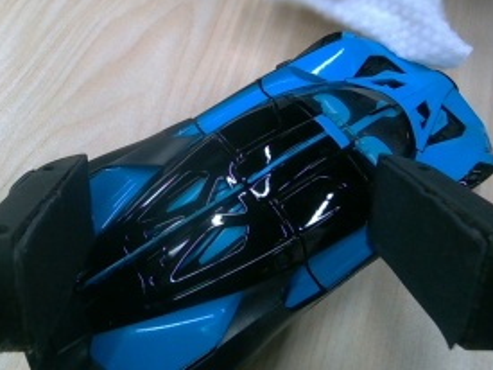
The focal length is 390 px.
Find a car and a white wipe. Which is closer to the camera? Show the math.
Car: pixel (232, 198), depth: about 8.9 cm
White wipe: pixel (393, 11), depth: about 13.6 cm
Depths: 8.9 < 13.6
Closer to the camera: car
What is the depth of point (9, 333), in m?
0.062
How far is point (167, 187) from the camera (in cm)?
9.3
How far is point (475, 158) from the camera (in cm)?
10.2
